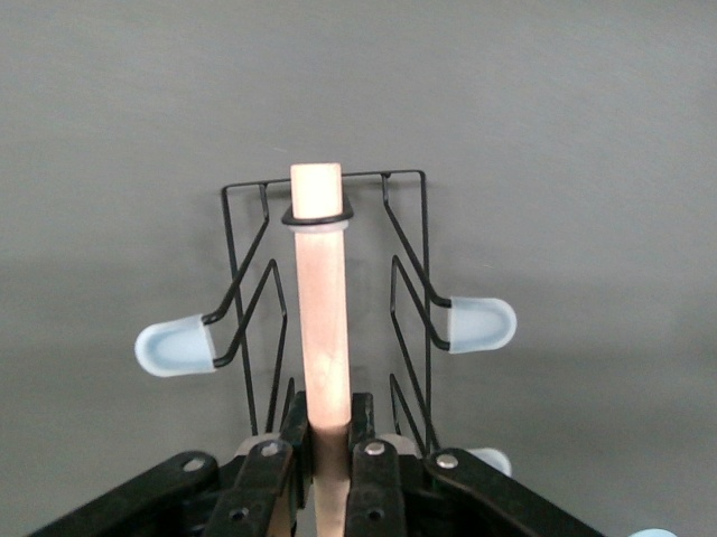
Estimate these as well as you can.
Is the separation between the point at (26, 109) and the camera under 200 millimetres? no
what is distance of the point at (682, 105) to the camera 319 millimetres
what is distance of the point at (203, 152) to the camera 300 millimetres
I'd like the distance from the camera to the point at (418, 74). 300 millimetres
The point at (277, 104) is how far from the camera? 297 millimetres
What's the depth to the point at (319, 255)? 117 millimetres
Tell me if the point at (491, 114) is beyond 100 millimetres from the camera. yes
